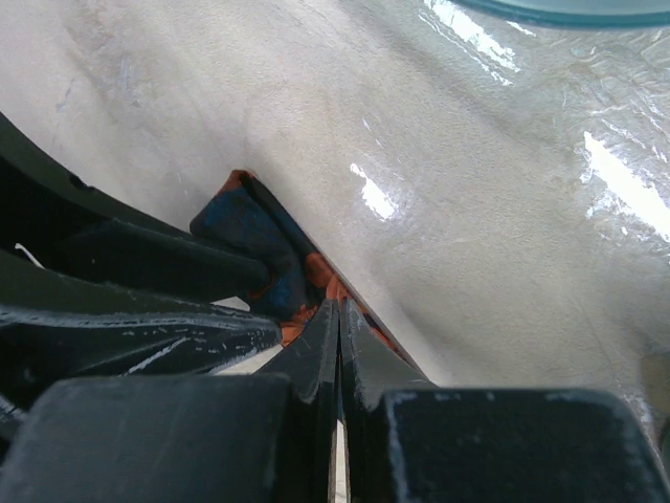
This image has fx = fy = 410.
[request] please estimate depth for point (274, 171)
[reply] 19.0 centimetres.
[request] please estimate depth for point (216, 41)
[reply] 18.9 centimetres.
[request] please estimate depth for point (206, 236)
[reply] 18.1 centimetres.
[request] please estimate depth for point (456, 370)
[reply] 17.4 centimetres.
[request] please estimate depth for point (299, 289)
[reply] 18.0 centimetres.
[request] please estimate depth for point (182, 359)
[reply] 14.5 centimetres.
